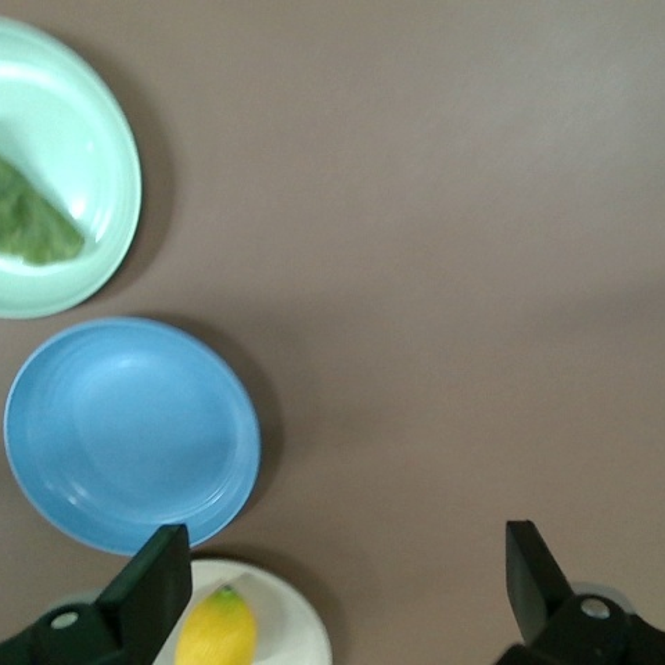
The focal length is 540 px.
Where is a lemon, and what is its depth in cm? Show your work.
Pixel: (216, 631)
Endpoints: (183, 626), (256, 626)
Apparent size = 256 − 183 = 73 px
Physical size ≈ 6.2 cm
Distance from the camera = focal length × physical size ÷ apparent size = 540 × 6.2 ÷ 73 = 45.9 cm
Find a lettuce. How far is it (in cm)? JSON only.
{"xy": [2, 202], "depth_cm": 37.5}
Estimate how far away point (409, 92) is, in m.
0.386
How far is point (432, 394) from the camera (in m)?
0.436
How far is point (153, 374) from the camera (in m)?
0.419
